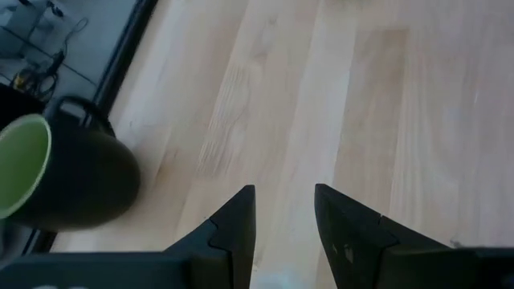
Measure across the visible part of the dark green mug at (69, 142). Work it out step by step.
Actual size ≈ 13.2 cm
Endpoints: (69, 96), (69, 229)
Apparent size = 229 - 96 = 133 px
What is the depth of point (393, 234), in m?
0.064
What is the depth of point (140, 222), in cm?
27.6
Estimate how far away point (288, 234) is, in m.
0.225
